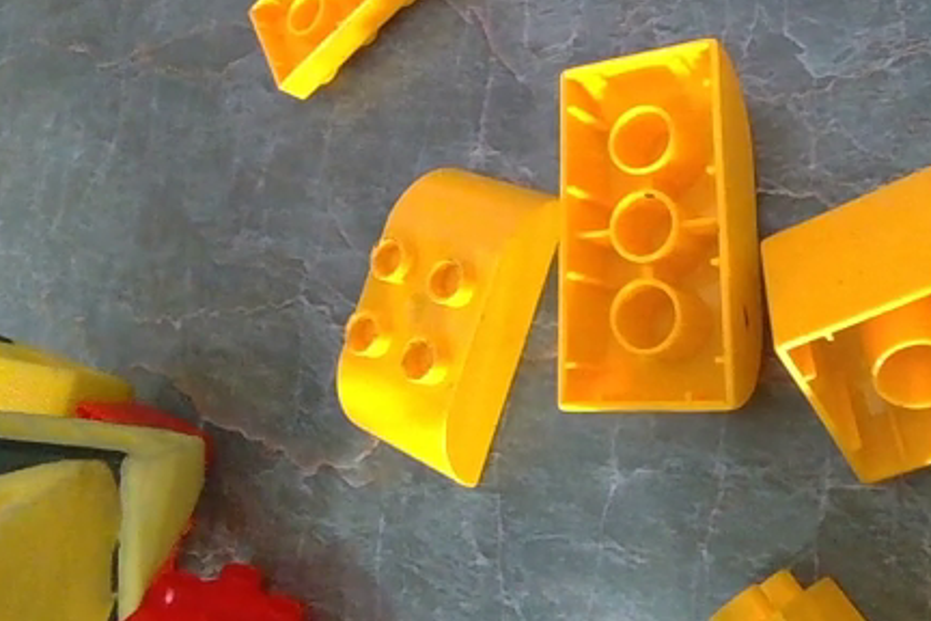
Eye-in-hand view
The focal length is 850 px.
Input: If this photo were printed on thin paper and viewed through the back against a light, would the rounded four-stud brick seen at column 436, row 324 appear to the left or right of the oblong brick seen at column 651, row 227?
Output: right
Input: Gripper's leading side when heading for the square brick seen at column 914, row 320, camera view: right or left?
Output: right
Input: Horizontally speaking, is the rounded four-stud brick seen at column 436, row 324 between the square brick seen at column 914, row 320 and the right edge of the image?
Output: no
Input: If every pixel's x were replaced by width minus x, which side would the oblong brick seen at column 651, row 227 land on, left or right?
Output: left
